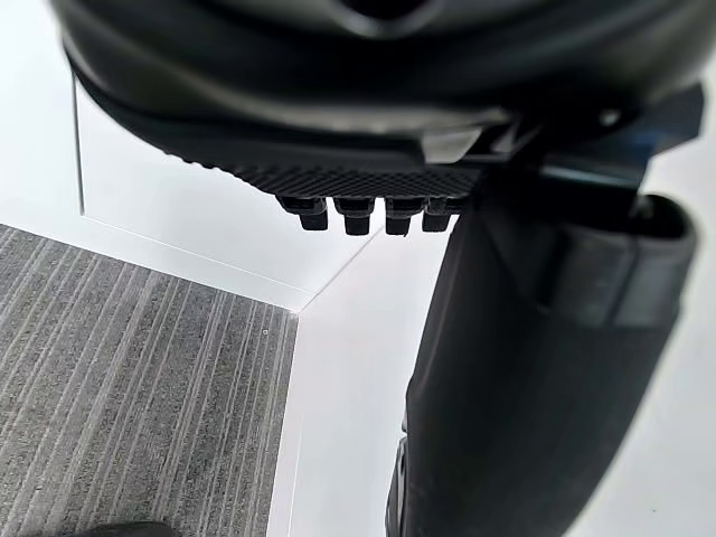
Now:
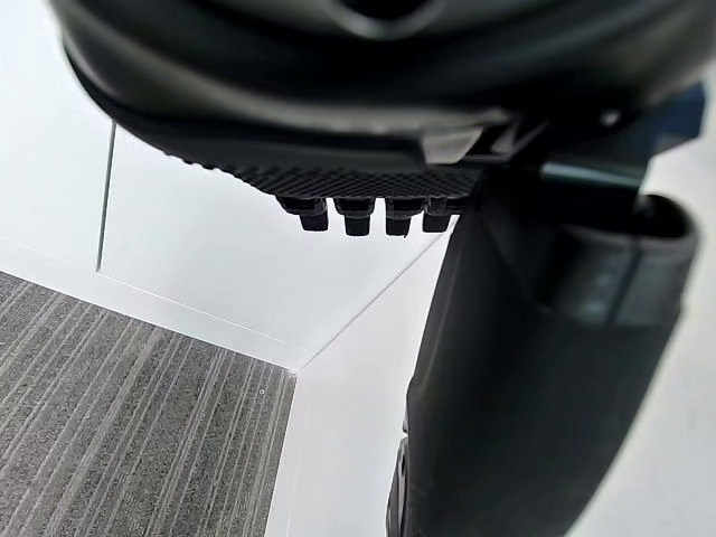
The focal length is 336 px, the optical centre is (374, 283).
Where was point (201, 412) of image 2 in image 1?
[208, 352]
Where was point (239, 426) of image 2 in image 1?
[246, 364]
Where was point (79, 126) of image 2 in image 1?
[39, 51]
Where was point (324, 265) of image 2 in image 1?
hidden
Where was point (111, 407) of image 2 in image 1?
[117, 350]
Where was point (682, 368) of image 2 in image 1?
[696, 304]
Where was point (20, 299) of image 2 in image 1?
[8, 246]
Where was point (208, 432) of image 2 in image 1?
[216, 370]
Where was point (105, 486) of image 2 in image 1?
[122, 422]
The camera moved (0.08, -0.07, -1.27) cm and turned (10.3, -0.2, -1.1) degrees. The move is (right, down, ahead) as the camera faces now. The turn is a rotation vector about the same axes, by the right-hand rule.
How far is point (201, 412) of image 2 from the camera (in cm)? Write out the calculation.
Same point in image 1: (208, 352)
Lens distortion: small
Corrected for the turn = (208, 352) rotated by (-10.3, 0.2, 1.1) degrees = (198, 414)
Parallax in x = 198 − 201 = -3 px, too small to triangulate
Depth by eye ≈ 59.5 cm
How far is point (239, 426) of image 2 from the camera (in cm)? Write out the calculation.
Same point in image 1: (246, 364)
Lens distortion: small
Corrected for the turn = (246, 364) rotated by (-10.3, 0.2, 1.1) degrees = (237, 429)
Parallax in y = 429 − 426 = 3 px, too small to triangulate
Depth by eye ≈ 61.7 cm
